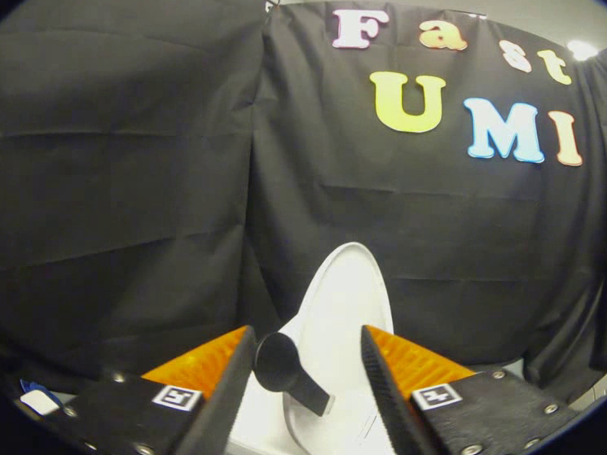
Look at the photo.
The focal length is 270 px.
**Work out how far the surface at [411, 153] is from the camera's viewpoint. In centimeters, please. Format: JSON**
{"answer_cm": 97.2}

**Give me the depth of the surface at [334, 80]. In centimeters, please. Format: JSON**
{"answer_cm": 99.8}

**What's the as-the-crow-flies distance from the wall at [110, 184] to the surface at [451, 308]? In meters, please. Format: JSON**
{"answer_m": 1.328}

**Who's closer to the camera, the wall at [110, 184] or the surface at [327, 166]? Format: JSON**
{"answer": "wall at [110, 184]"}

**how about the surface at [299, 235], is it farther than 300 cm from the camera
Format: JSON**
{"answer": false}

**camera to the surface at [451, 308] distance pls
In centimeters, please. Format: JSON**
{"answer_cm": 95.1}

